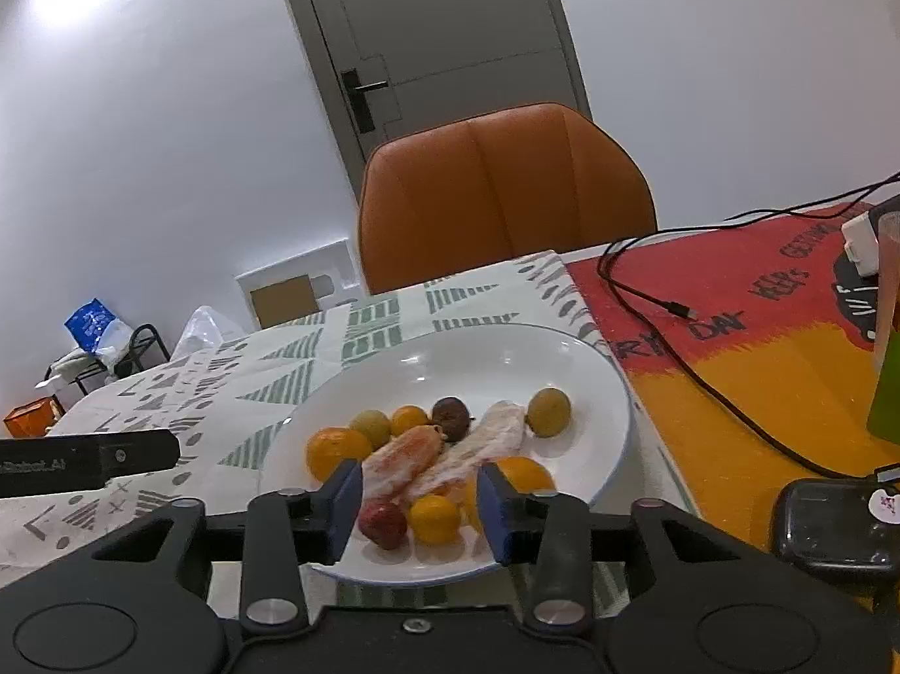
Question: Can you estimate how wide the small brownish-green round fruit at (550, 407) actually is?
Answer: In reality, the small brownish-green round fruit at (550, 407) is 2.5 centimeters wide.

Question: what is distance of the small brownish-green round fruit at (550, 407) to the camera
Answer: The z-distance from the camera to the small brownish-green round fruit at (550, 407) is 26.3 centimeters.

